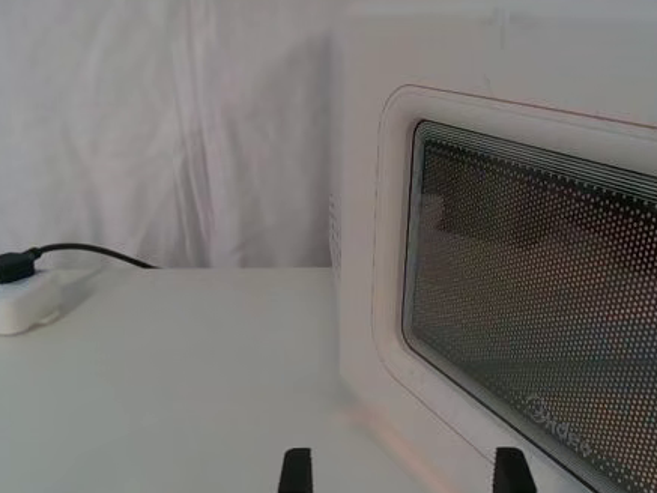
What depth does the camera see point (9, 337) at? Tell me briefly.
Roughly 48.9 centimetres from the viewpoint.
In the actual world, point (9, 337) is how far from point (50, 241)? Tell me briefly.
Just about 20.2 centimetres.
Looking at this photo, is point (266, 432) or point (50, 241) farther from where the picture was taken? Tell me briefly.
Probably point (50, 241).
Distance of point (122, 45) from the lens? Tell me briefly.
About 60.3 centimetres from the camera.
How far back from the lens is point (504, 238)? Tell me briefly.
Close to 25.7 centimetres.
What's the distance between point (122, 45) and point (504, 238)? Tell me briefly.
It's about 48.4 centimetres.
